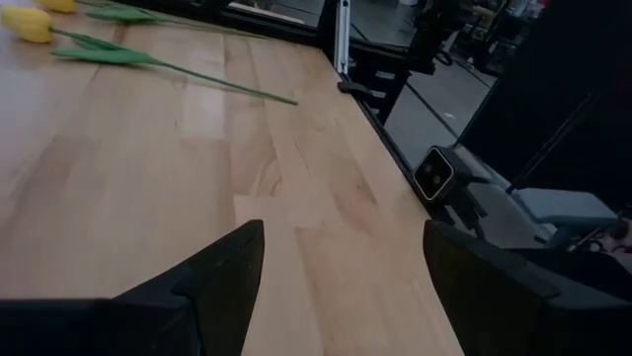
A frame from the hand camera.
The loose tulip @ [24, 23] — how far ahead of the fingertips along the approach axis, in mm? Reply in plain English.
The forward offset of the loose tulip @ [24, 23] from the gripper's fingertips along the gripper's axis is 275 mm.
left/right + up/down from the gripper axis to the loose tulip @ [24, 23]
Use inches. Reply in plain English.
The sideways and vertical offset from the gripper's axis to the loose tulip @ [24, 23] is 12.7 in to the left and 3.8 in up.
